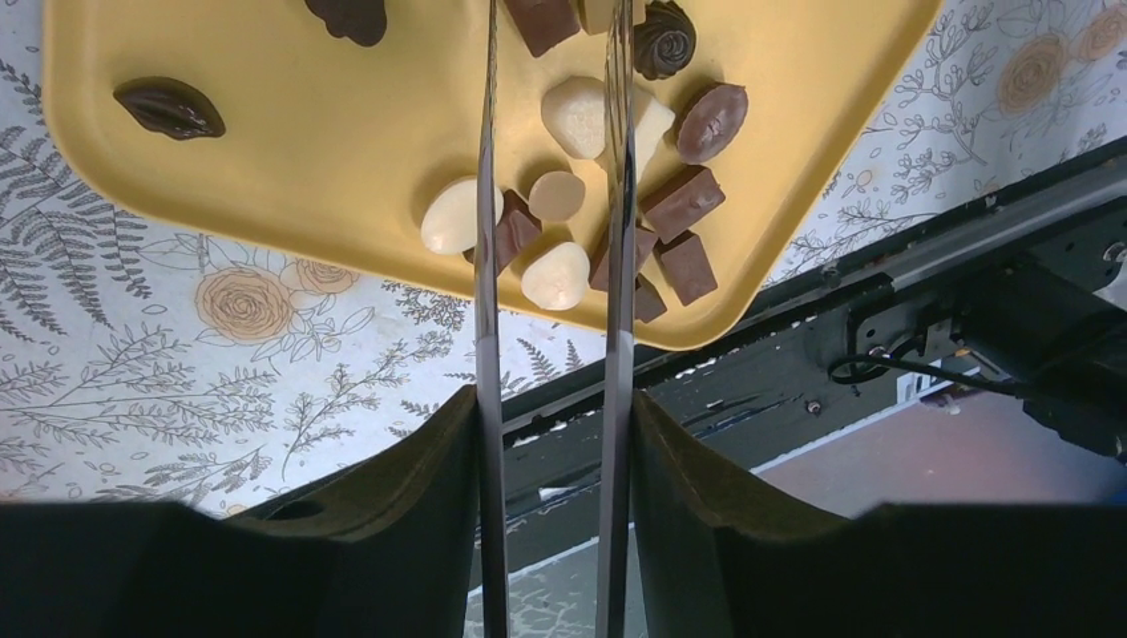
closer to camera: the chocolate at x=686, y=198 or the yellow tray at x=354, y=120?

I'd say the yellow tray.

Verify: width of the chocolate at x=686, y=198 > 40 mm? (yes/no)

No.

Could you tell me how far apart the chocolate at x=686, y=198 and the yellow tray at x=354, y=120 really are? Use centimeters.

It's about 14.5 cm.

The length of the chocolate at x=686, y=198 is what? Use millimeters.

36 mm end to end.

